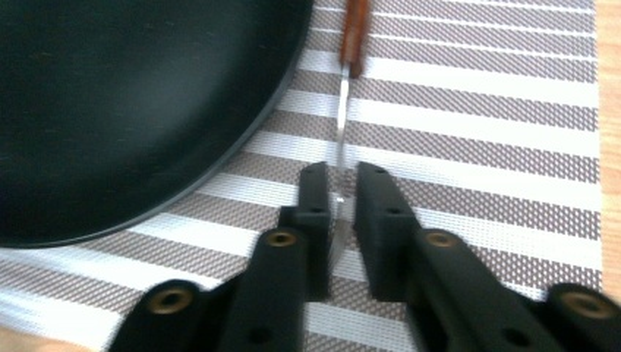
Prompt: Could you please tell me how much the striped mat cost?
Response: Sorry, the photo can't show that.

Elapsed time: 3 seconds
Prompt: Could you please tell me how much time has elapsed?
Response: The elapsed time is 3 seconds.

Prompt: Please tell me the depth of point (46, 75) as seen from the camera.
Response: ~15.8 centimeters

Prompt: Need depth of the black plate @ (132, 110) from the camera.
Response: ~14.8 centimeters

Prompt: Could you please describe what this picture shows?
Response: A black gripper is positioned around a thin metal utensil with a brown handle, which lies on a grey and white striped mat beside a dark round dish.

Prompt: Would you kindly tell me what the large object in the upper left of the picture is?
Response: It is a dark, round dish that looks like a plate or shallow pan.

